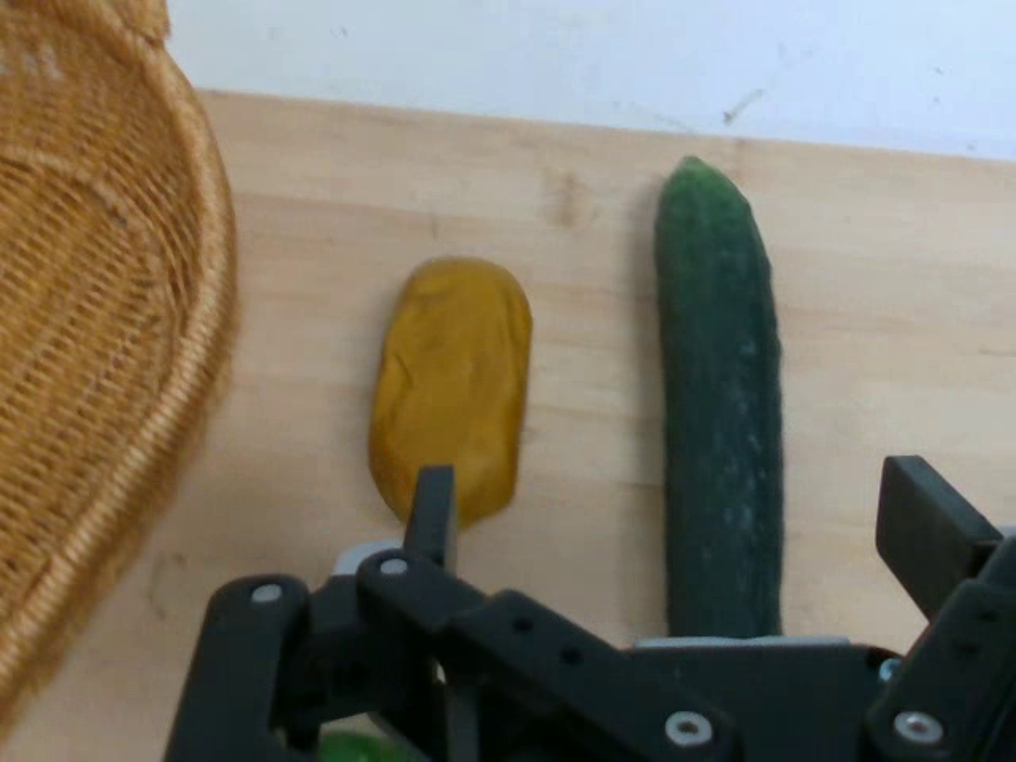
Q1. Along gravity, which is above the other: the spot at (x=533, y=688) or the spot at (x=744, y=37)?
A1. the spot at (x=533, y=688)

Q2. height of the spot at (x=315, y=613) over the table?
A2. 19.1 cm

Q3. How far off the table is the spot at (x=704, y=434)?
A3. 3.5 cm

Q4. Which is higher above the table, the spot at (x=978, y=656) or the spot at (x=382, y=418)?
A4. the spot at (x=978, y=656)

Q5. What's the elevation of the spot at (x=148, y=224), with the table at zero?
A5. 1.6 cm

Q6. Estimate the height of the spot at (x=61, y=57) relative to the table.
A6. 3.6 cm

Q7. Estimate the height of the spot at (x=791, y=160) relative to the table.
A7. 0.0 cm

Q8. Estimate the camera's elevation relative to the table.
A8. 32.9 cm

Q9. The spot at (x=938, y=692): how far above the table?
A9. 22.4 cm

